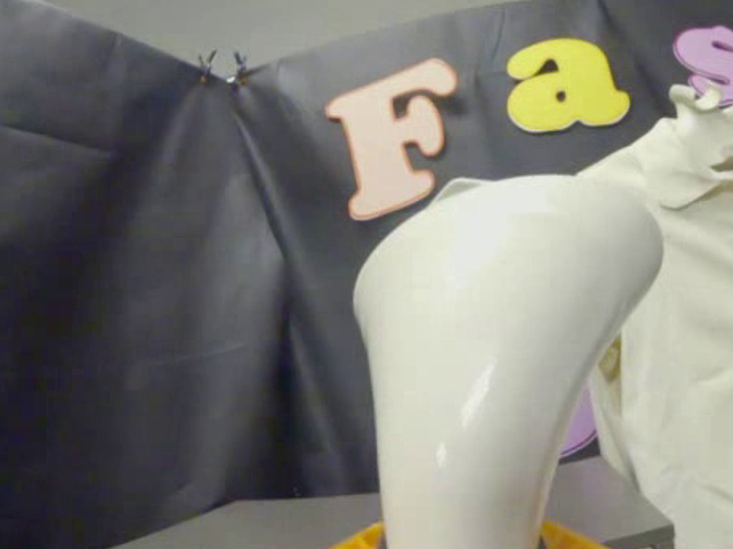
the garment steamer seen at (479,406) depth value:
0.107 meters
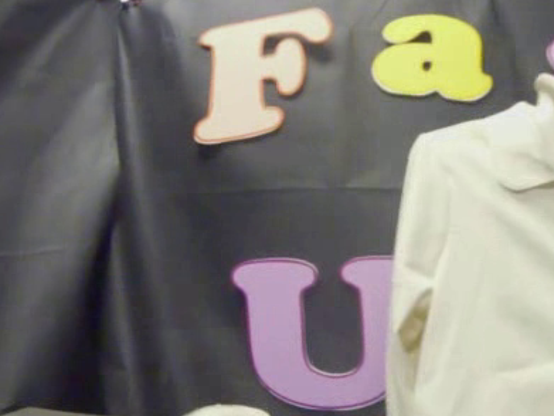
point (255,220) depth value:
0.815 meters
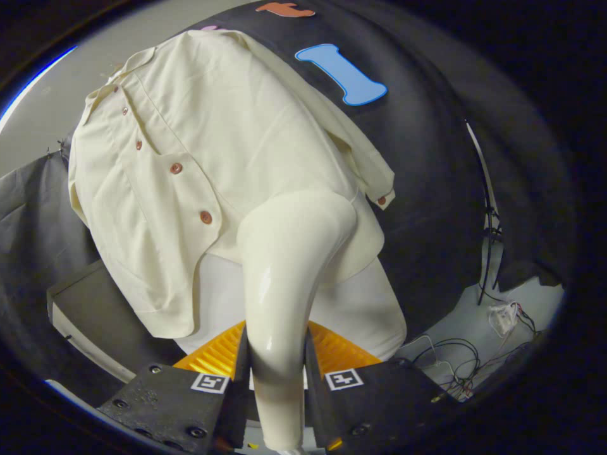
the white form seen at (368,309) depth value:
0.188 meters
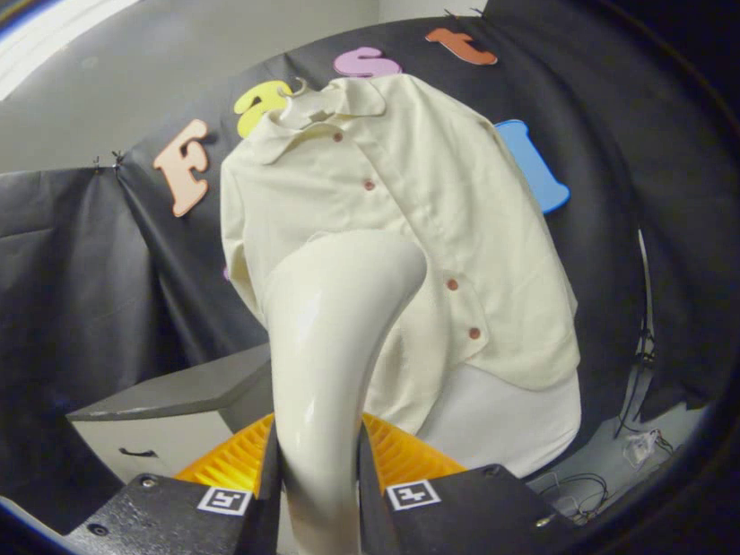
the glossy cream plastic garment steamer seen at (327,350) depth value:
0.112 meters
